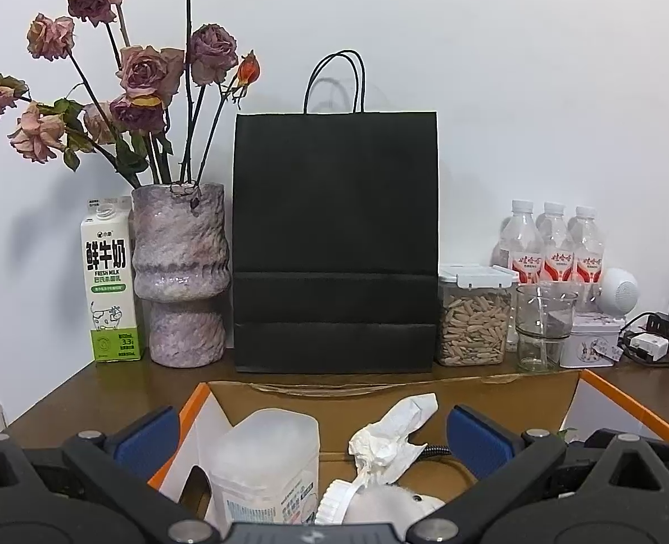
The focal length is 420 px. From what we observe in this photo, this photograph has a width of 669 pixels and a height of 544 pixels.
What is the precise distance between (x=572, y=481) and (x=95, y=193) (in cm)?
70.5

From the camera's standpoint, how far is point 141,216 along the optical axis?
0.489 metres

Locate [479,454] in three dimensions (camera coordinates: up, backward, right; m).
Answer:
(-0.053, -0.111, 0.044)

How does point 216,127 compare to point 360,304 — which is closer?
point 360,304

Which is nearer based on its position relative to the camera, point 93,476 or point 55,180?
point 93,476

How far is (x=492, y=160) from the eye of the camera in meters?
0.602

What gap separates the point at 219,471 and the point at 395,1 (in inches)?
26.28

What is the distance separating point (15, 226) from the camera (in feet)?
1.965

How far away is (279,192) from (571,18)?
2.021 ft

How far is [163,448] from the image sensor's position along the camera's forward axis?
11.9 cm

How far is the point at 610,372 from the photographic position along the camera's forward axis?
1.599 ft

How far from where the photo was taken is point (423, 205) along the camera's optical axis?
0.497 m

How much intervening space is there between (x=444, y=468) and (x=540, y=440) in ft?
0.807

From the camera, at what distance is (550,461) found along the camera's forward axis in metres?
0.077

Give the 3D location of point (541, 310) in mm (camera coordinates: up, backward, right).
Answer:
(-48, -525, 285)

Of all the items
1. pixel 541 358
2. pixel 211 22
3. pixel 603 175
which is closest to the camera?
pixel 541 358

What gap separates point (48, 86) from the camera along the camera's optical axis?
564 mm

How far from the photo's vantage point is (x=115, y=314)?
526mm

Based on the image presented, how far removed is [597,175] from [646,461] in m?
0.690

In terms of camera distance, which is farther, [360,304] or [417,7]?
[417,7]

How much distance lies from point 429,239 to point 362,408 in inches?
9.97

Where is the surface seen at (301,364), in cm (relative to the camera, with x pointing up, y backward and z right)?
(-11.5, -51.6, -4.2)

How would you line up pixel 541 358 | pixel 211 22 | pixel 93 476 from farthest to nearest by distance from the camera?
pixel 211 22
pixel 541 358
pixel 93 476
